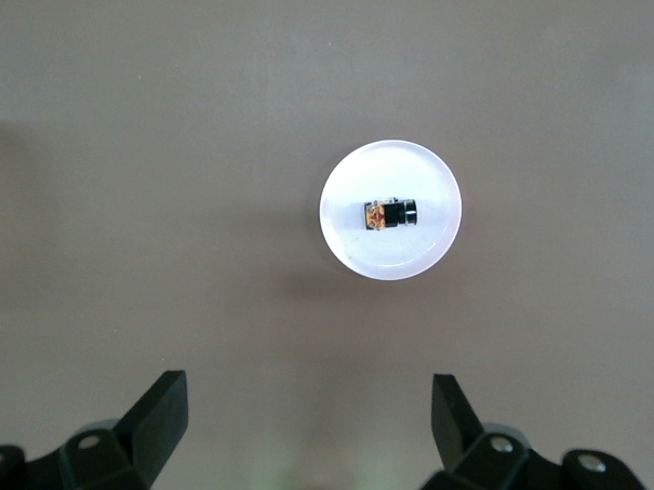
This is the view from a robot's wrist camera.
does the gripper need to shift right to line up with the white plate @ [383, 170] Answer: yes
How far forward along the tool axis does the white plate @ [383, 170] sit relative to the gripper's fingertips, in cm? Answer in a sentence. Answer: The white plate @ [383, 170] lies ahead of the gripper tips, along the gripper axis, by 40.0 centimetres.
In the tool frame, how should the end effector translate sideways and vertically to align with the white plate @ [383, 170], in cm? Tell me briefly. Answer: Move 7.0 centimetres to the right and 9.5 centimetres up.
